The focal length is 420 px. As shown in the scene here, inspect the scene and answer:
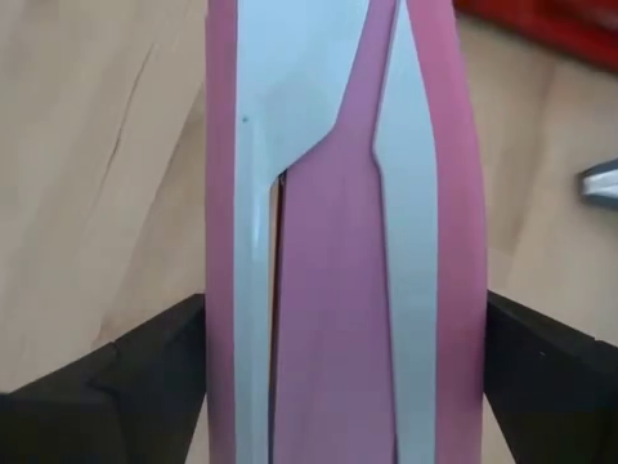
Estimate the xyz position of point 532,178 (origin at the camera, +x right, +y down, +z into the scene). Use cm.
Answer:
(12.5, -3.0, 23.5)

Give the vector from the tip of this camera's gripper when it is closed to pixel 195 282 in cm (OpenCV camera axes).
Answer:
(-6.2, 0.5, 8.5)

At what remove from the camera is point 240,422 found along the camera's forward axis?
3.30 inches

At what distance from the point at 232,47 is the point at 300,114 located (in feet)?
0.057

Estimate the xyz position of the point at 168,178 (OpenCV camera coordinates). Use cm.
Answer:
(-6.8, -2.6, 19.9)

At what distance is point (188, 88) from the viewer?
207mm

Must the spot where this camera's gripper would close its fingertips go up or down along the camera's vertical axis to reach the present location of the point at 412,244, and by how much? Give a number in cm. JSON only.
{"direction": "up", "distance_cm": 1.7}

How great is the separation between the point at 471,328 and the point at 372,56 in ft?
0.191

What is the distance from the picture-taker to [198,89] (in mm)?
208

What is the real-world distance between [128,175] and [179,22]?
0.276 ft

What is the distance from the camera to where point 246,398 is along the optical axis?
8.3cm

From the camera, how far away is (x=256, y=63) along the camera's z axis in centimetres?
7.5

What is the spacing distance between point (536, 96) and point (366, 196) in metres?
0.215

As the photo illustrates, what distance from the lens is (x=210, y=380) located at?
8.8 cm

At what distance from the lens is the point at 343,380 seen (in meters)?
0.085

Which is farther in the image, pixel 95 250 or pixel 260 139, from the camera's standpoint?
pixel 95 250

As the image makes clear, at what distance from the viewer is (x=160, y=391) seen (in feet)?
0.233

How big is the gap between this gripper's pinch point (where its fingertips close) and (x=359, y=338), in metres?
0.025

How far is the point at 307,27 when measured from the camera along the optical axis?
0.248ft

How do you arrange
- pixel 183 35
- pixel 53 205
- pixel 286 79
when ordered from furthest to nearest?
1. pixel 183 35
2. pixel 53 205
3. pixel 286 79

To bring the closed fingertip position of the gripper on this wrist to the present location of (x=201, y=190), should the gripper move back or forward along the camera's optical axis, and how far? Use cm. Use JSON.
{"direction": "forward", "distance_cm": 9.2}

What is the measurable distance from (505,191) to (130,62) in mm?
207

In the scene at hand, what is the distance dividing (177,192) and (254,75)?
134 millimetres

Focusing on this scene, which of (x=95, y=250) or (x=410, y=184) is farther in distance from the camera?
(x=95, y=250)

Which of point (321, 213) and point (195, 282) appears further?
point (195, 282)

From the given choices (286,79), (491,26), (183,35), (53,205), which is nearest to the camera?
(286,79)

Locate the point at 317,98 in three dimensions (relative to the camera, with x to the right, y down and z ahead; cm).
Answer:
(0.2, -2.5, 7.7)
